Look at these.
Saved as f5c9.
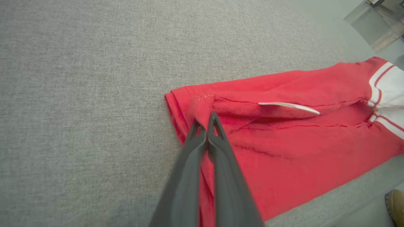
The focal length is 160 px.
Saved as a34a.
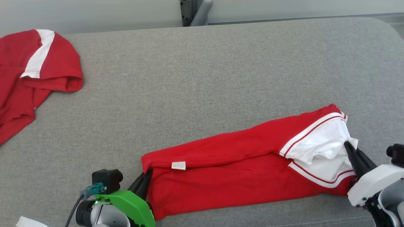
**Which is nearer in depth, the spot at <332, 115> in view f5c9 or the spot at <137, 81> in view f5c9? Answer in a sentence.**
Comparing the spot at <332, 115> in view f5c9 with the spot at <137, 81> in view f5c9, the nearer to the camera is the spot at <137, 81> in view f5c9.

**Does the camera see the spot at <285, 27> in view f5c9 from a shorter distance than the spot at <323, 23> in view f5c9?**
yes

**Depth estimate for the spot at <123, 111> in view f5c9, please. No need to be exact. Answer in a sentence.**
As far as I can tell, the spot at <123, 111> in view f5c9 is 12 cm from the camera.

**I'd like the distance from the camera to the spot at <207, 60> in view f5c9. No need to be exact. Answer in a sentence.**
The estimated depth of the spot at <207, 60> in view f5c9 from the camera is 17 cm.

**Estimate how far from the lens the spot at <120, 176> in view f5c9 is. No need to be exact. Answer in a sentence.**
The distance from the camera to the spot at <120, 176> in view f5c9 is 11 cm.

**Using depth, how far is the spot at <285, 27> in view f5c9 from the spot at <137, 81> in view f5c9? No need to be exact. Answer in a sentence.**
The spot at <137, 81> in view f5c9 lies at a distance from the spot at <285, 27> in view f5c9 of about 26 cm.

